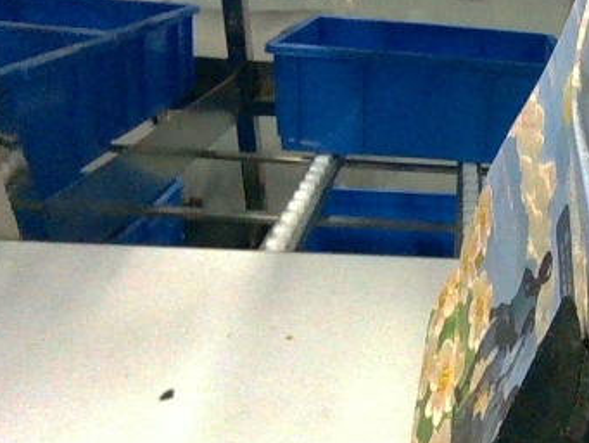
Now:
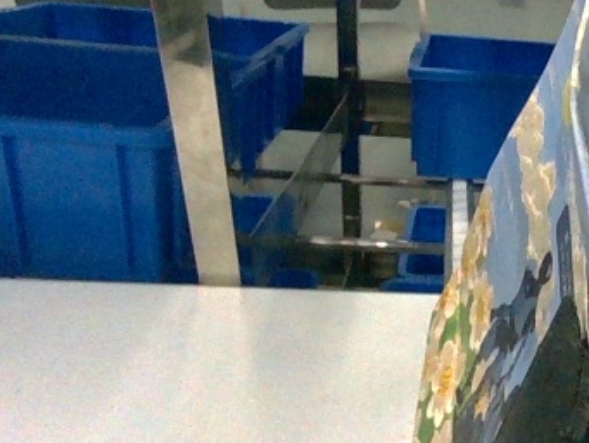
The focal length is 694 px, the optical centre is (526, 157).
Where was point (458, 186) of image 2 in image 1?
[320, 159]
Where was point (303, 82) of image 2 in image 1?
[193, 62]
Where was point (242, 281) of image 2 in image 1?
[23, 235]
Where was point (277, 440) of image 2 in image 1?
[2, 376]
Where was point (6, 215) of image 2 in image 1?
out of view
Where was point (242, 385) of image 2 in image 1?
out of view
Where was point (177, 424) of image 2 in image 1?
out of view
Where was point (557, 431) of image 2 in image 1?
on the gripper
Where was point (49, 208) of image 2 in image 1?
out of view
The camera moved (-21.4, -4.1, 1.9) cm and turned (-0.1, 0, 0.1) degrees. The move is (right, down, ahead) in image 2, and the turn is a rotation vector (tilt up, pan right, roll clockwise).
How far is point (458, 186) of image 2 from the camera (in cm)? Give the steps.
In image 1: (320, 159)
Lens distortion: small
With the camera's turn undone = (320, 159) rotated by (0.1, 0, -0.1) degrees = (320, 158)
Parallax in x = 320 - 458 = -138 px
Pixels from centre = 320 - 526 = -206 px
Depth = (focal length * move right - pixels from centre * move ahead) / parallax = (694 * (-21.4) - (-206) * 1.9) / (-138) = (-14851.6 - (-391.4)) / (-138) = -14460.2 / (-138) = 104.8 cm
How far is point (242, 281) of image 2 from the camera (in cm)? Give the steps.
In image 1: (23, 235)
Lens distortion: small
With the camera's turn undone = (23, 235) rotated by (0.1, 0, -0.1) degrees = (23, 235)
Parallax in x = 23 - 242 = -219 px
Pixels from centre = 23 - 526 = -503 px
Depth = (focal length * move right - pixels from centre * move ahead) / parallax = (694 * (-21.4) - (-503) * 1.9) / (-219) = (-14851.6 - (-955.7)) / (-219) = -13895.9 / (-219) = 63.5 cm
